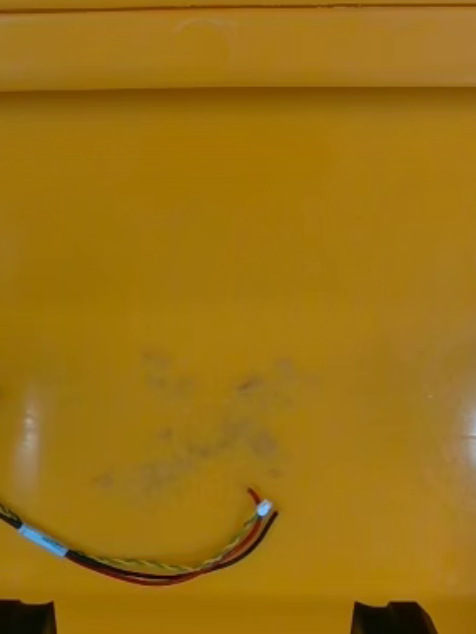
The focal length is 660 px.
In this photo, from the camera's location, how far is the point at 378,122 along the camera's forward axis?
0.20 metres

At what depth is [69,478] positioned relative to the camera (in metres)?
0.26

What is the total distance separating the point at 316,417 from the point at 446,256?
7.6 centimetres

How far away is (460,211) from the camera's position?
213mm

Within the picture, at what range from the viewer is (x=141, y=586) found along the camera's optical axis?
29.3 centimetres

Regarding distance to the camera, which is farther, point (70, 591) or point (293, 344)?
point (70, 591)

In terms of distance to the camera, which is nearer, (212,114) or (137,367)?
(212,114)

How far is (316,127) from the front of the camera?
20.0 centimetres

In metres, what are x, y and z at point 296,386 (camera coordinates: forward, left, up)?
(0.243, -0.021, -0.025)

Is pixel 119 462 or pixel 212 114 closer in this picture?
pixel 212 114

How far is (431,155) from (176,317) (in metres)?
0.10

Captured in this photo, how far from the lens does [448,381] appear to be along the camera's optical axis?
24.3 cm

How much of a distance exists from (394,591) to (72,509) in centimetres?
14.5

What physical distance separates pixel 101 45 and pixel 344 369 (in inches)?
5.84

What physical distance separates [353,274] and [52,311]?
104 millimetres

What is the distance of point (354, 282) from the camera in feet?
0.73

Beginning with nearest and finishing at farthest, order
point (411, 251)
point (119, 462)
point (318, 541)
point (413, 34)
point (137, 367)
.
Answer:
point (413, 34), point (411, 251), point (137, 367), point (119, 462), point (318, 541)

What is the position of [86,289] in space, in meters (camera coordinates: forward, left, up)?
(0.224, 0.052, 0.009)

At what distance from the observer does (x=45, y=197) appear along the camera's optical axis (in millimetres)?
209

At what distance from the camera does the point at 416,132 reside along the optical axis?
201 mm

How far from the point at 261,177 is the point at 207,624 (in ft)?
0.69

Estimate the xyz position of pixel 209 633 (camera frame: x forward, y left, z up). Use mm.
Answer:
(308, 13, -147)

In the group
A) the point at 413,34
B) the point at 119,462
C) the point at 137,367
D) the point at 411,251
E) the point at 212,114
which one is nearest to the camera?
the point at 413,34
